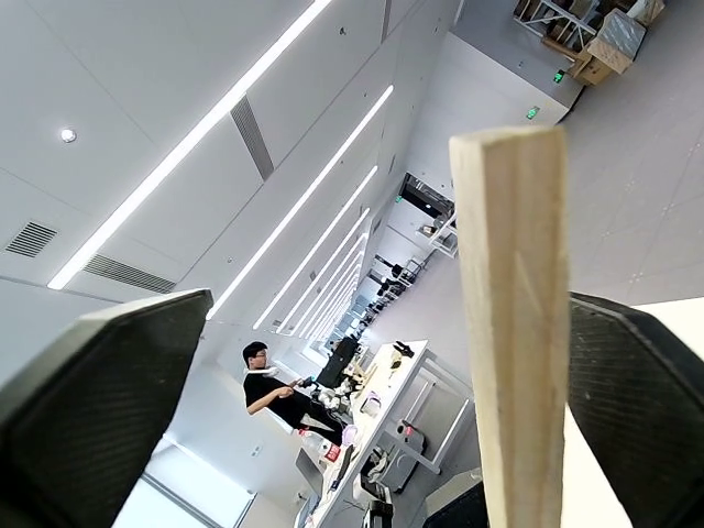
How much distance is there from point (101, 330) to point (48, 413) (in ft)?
0.05

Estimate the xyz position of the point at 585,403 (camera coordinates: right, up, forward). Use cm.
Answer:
(4.6, -2.6, 7.0)

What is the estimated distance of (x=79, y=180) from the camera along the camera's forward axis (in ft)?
5.64

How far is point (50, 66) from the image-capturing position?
1.36m

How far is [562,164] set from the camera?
2.39 inches

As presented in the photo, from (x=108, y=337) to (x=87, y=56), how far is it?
2091mm

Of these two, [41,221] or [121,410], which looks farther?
[41,221]

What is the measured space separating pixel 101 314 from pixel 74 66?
6.771 ft

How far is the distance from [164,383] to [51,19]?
200.3 cm

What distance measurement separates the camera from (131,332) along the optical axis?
66 millimetres

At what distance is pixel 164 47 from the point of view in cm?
170.5

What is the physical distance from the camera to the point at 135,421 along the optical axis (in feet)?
0.21

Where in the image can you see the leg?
(517, 331)

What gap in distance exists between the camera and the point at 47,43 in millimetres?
1309

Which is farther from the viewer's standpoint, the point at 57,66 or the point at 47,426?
the point at 57,66

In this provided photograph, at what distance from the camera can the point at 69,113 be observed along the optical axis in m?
1.52

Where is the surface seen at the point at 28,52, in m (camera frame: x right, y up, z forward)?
(-1.324, 0.895, 1.269)

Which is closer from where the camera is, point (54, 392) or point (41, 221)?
point (54, 392)
